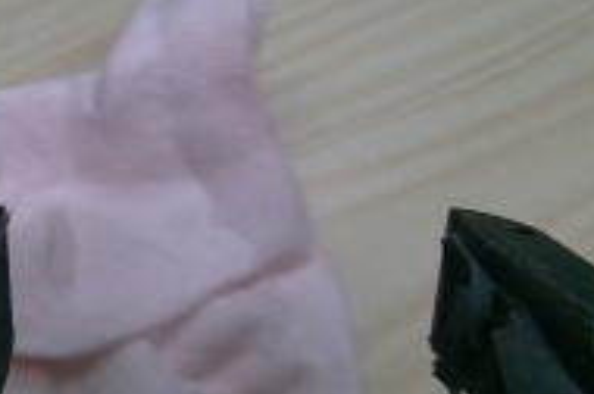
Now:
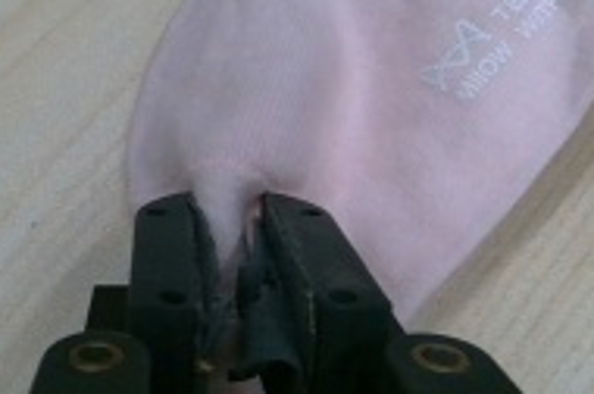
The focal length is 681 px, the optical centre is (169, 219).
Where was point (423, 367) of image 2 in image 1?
on the gripper
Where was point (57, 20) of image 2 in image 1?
out of view
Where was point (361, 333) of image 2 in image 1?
on the gripper
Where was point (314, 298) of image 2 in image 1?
on the gripper
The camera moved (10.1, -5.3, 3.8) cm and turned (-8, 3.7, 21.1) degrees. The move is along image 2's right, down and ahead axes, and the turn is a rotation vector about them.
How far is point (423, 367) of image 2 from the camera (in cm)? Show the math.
Match in image 1: it moves with the camera, so can't triangulate
Depth by eye ≈ 6.8 cm
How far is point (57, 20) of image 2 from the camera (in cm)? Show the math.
Match in image 1: out of view, so can't triangulate
Depth by eye ≈ 13.3 cm
